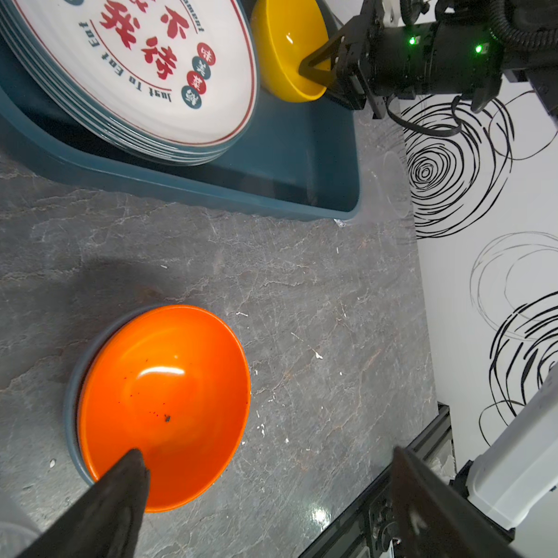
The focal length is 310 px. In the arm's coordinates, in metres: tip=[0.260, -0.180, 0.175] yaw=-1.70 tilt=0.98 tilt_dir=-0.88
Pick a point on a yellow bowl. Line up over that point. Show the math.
Yellow bowl: at (287, 22)
Where the gripper would land: (109, 409)
Error right in the image ≈ 0.151 m
Error up in the image ≈ 0.368 m
Image right, in the arm's axes = (cos(yaw), sin(yaw)) = (cos(-1.70), sin(-1.70)) = (-0.129, -0.992)
Image up, in the arm's axes = (-sin(yaw), cos(yaw)) = (0.992, -0.129)
Move = error right × image right + error up × image up = 0.151 × (-0.129, -0.992) + 0.368 × (0.992, -0.129) = (0.346, -0.197) m
Target = tip + move = (0.260, -0.180) + (0.346, -0.197) = (0.606, -0.377) m
Length of the move = √(0.346² + (-0.197)²) = 0.398 m
Lined up before moving (within 0.02 m)? 0.398 ≥ 0.02, so no
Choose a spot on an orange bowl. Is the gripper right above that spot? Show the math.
Orange bowl: at (166, 392)
Where the gripper would land: (109, 409)
Error right in the image ≈ 0.051 m
Error up in the image ≈ 0.002 m
Image right, in the arm's axes = (cos(yaw), sin(yaw)) = (cos(-1.70), sin(-1.70)) = (-0.129, -0.992)
Image up, in the arm's axes = (-sin(yaw), cos(yaw)) = (0.992, -0.129)
Move = error right × image right + error up × image up = 0.051 × (-0.129, -0.992) + 0.002 × (0.992, -0.129) = (-0.005, -0.051) m
Target = tip + move = (0.260, -0.180) + (-0.005, -0.051) = (0.255, -0.231) m
Length of the move = √((-0.005)² + (-0.051)²) = 0.051 m
Lined up (within 0.02 m)? 0.051 ≥ 0.02, so no
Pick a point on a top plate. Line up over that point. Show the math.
Top plate: at (157, 59)
Where the gripper would land: (109, 409)
Error right in the image ≈ 0.017 m
Error up in the image ≈ 0.242 m
Image right, in the arm's axes = (cos(yaw), sin(yaw)) = (cos(-1.70), sin(-1.70)) = (-0.129, -0.992)
Image up, in the arm's axes = (-sin(yaw), cos(yaw)) = (0.992, -0.129)
Move = error right × image right + error up × image up = 0.017 × (-0.129, -0.992) + 0.242 × (0.992, -0.129) = (0.238, -0.048) m
Target = tip + move = (0.260, -0.180) + (0.238, -0.048) = (0.498, -0.228) m
Length of the move = √(0.238² + (-0.048)²) = 0.243 m
Lined up before moving (within 0.02 m)? 0.243 ≥ 0.02, so no
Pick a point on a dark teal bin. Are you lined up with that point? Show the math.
Dark teal bin: at (287, 173)
Where the gripper would land: (109, 409)
Error right in the image ≈ 0.197 m
Error up in the image ≈ 0.231 m
Image right, in the arm's axes = (cos(yaw), sin(yaw)) = (cos(-1.70), sin(-1.70)) = (-0.129, -0.992)
Image up, in the arm's axes = (-sin(yaw), cos(yaw)) = (0.992, -0.129)
Move = error right × image right + error up × image up = 0.197 × (-0.129, -0.992) + 0.231 × (0.992, -0.129) = (0.204, -0.225) m
Target = tip + move = (0.260, -0.180) + (0.204, -0.225) = (0.464, -0.405) m
Length of the move = √(0.204² + (-0.225)²) = 0.304 m
Lined up (within 0.02 m)? 0.304 ≥ 0.02, so no
